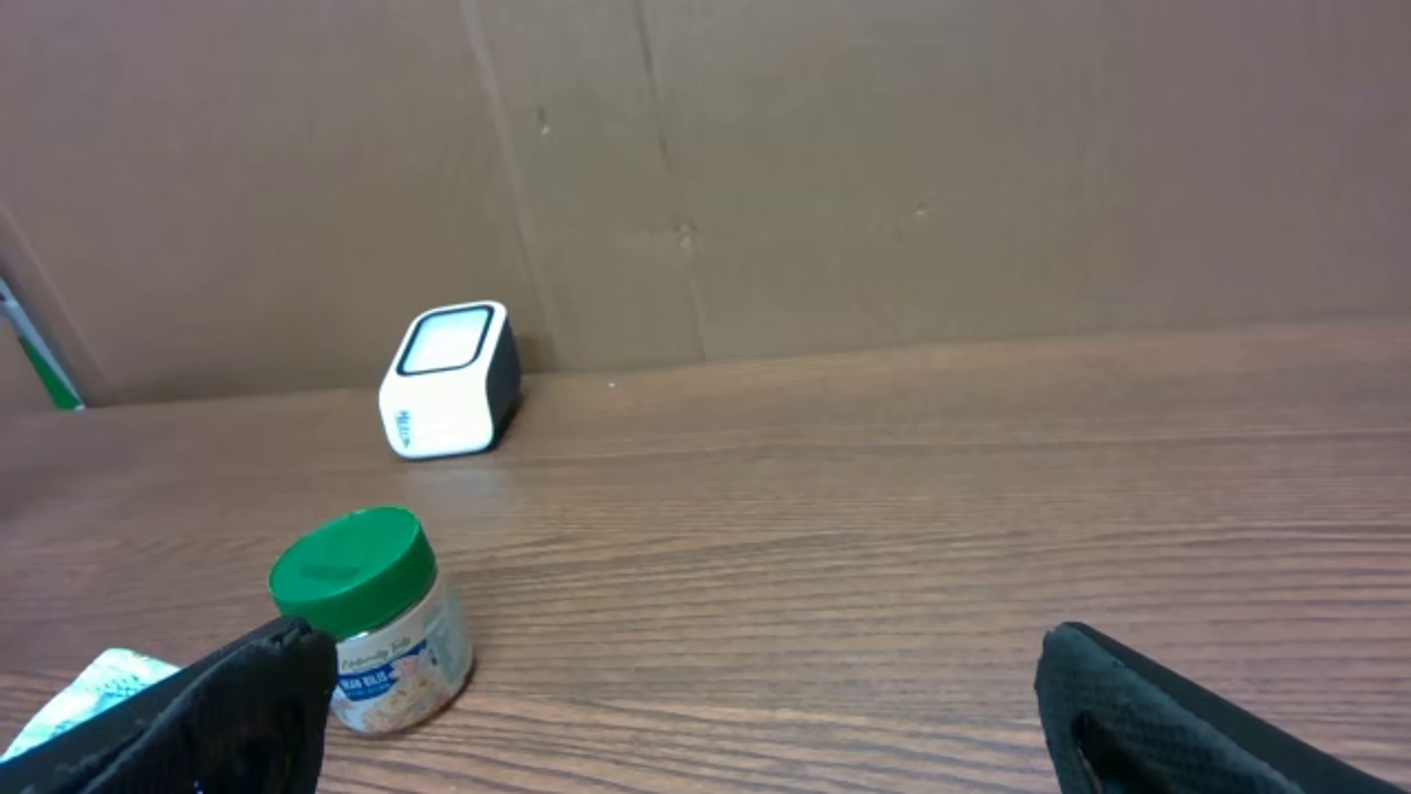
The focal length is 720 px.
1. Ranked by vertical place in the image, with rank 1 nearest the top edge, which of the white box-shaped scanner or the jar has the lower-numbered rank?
the white box-shaped scanner
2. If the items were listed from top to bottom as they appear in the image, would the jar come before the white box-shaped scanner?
no
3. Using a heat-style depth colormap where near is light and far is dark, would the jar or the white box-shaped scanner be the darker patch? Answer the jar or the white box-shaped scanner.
the white box-shaped scanner
